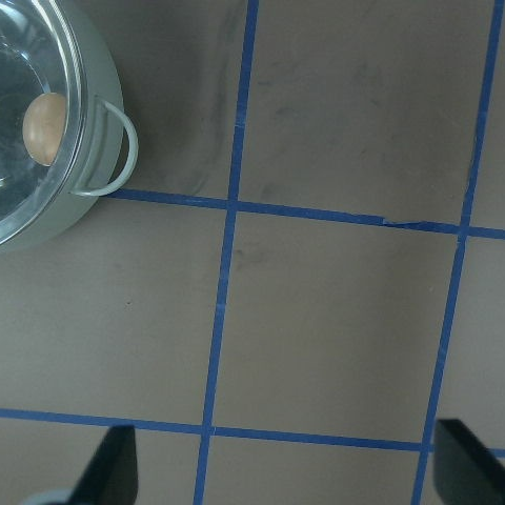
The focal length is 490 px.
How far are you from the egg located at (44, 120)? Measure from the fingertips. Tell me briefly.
335 mm in a straight line.
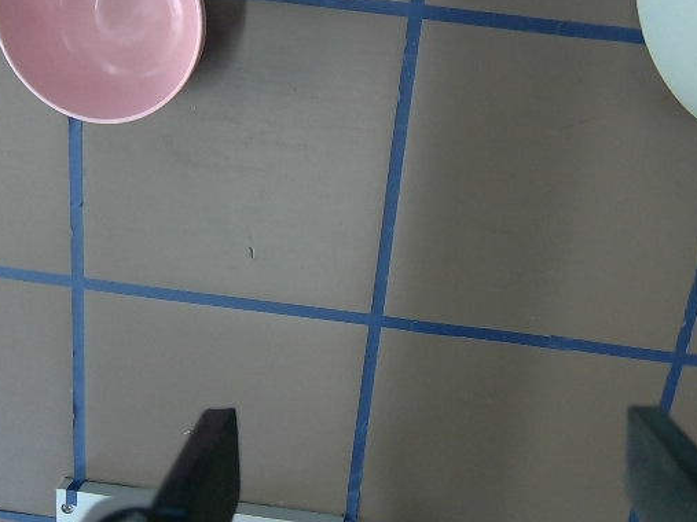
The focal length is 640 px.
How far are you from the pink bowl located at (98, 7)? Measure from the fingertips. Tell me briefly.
390 mm in a straight line.
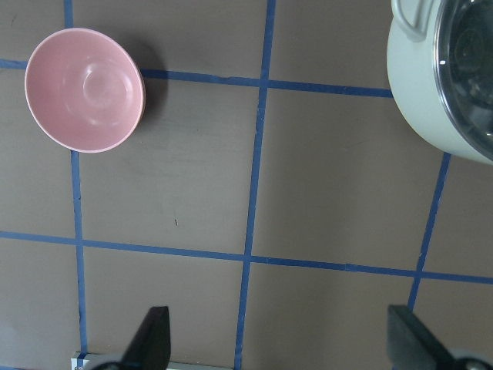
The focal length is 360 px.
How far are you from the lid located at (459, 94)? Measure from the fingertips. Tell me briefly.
281 mm in a straight line.
